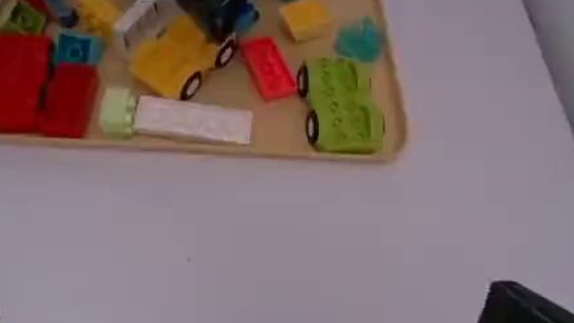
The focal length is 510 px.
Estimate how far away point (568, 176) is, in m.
0.45
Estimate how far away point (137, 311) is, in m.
0.35
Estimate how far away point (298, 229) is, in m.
0.40
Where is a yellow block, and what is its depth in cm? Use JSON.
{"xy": [306, 16], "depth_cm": 49.3}
